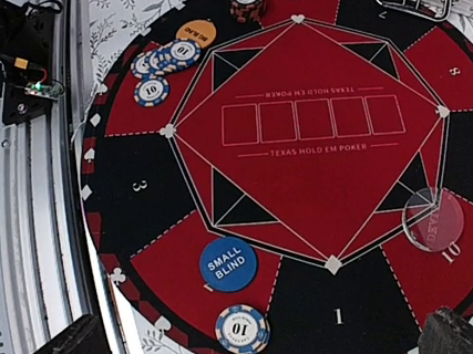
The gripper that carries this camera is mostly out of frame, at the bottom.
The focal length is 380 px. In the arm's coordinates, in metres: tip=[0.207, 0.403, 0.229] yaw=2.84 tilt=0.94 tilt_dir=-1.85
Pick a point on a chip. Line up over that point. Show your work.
Chip: pixel (153, 89)
Spot straight below the gripper: (274, 335)
Error right in the picture ~ -0.122 m
Error up in the picture ~ 0.248 m
Picture right, in the arm's axes = (cos(yaw), sin(yaw)) = (cos(2.84), sin(2.84)) = (-0.955, 0.297)
Picture up, in the arm's axes = (-sin(yaw), cos(yaw)) = (-0.297, -0.955)
Move = error right * picture right + error up * picture up = -0.122 * (-0.955, 0.297) + 0.248 * (-0.297, -0.955) = (0.043, -0.273) m
Goal = tip + move = (0.207, 0.403) + (0.043, -0.273) = (0.250, 0.130) m
Length of the move = sqrt(0.043**2 + (-0.273)**2) = 0.276 m
Lined up before moving (within 0.02 m)? 0.276 >= 0.02, so no
